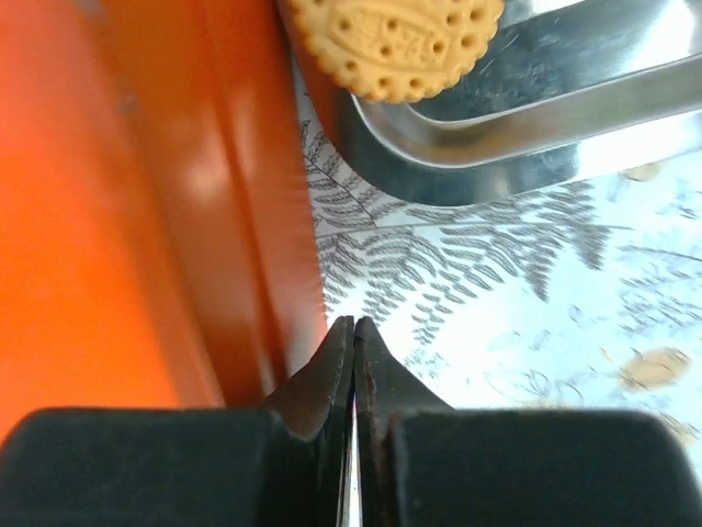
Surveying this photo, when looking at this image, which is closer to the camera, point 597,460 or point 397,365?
point 597,460

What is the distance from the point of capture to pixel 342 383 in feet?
0.308

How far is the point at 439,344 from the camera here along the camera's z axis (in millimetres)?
174

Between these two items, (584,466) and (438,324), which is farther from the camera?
(438,324)

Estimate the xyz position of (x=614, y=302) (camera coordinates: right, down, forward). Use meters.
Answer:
(0.087, 0.013, 0.155)

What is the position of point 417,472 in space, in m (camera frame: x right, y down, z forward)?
(0.004, 0.014, 0.031)

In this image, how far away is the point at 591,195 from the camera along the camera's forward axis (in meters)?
0.138

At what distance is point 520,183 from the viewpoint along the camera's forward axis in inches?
5.16

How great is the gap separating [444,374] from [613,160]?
96mm

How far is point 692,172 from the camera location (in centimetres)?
13.0

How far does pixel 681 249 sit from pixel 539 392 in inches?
2.82

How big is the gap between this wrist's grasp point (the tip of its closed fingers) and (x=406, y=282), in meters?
0.026

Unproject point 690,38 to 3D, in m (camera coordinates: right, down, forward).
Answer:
(0.082, -0.054, 0.113)

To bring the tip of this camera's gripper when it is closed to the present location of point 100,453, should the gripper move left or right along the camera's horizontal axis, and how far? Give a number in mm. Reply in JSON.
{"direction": "left", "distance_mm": 18}

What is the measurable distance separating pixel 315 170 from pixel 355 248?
0.029 meters

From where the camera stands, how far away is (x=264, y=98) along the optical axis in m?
0.118

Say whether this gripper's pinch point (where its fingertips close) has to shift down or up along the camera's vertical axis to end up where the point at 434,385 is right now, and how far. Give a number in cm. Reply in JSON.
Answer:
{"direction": "down", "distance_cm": 2.8}

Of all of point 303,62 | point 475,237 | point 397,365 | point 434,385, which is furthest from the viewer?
point 434,385

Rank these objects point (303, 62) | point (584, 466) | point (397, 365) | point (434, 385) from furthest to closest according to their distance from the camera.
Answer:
point (434, 385) > point (303, 62) > point (397, 365) > point (584, 466)

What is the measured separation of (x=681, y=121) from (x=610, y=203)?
0.028m

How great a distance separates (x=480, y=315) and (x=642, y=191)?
0.205ft

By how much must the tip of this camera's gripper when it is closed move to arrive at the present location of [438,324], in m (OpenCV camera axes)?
(0.030, 0.002, 0.020)

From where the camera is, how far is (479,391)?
0.183 meters

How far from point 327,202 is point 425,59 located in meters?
0.058

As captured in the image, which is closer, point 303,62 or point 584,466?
point 584,466

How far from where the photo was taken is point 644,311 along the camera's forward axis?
0.155 m

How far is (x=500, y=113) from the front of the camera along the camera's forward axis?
12.9cm
